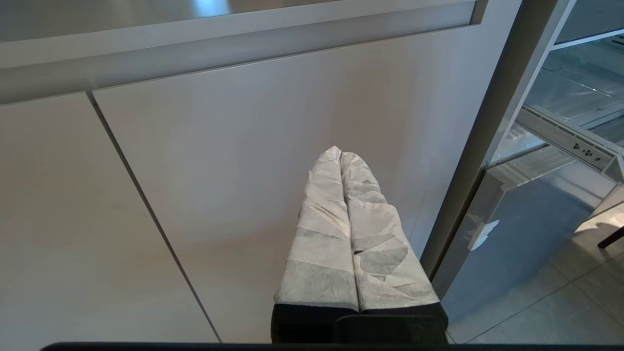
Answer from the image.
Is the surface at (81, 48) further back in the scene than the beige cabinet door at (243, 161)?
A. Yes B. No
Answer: B.
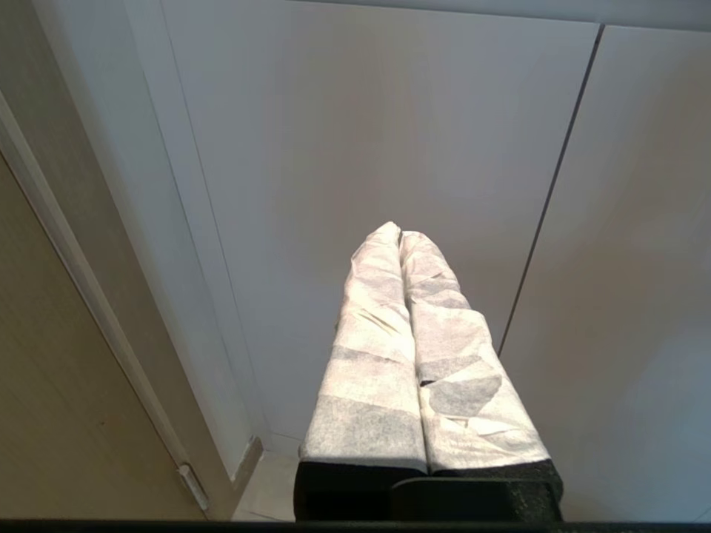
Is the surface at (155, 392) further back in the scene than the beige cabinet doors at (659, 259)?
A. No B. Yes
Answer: B.
